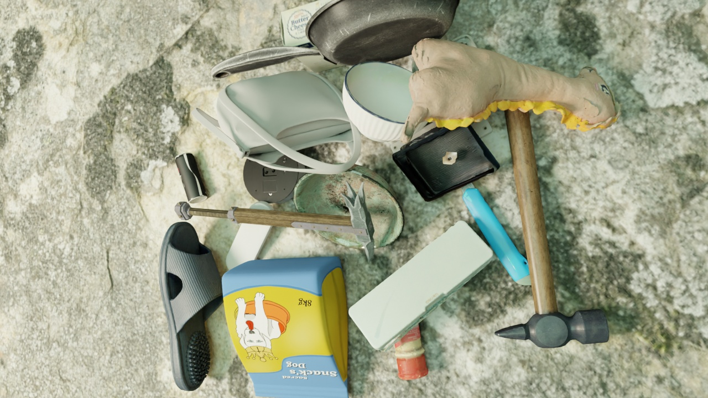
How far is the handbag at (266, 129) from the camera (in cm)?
67.6
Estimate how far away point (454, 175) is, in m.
0.656
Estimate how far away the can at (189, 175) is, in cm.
84.0
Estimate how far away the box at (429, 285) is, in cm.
66.5
